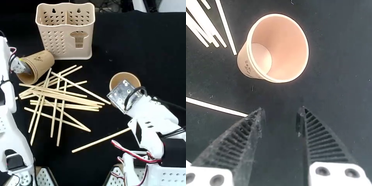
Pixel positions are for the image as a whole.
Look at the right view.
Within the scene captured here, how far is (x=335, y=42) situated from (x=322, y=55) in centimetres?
4.7

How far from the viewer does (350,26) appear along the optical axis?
386 millimetres

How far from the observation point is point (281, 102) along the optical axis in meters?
0.31

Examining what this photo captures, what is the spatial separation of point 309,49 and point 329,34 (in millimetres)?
62

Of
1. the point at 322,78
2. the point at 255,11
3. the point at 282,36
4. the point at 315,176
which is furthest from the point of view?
the point at 322,78

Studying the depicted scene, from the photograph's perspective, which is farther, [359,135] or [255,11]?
[359,135]

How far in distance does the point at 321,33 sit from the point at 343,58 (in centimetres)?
7.6

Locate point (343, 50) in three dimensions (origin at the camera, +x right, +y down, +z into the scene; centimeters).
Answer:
(13.9, -9.0, 37.8)

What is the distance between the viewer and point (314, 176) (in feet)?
0.25

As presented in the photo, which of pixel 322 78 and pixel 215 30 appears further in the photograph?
pixel 322 78

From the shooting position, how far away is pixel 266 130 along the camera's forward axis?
29.6 centimetres

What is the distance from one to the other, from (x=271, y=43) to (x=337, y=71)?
0.18 m

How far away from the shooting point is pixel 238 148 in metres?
0.10

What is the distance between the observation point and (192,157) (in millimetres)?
244

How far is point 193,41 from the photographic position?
0.24 meters

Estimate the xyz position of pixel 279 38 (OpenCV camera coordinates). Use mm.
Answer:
(0, -74, 239)

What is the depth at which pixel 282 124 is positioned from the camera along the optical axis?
12.19 inches

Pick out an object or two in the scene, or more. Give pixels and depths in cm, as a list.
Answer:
- single paper cup [277, 50]: 26.5 cm
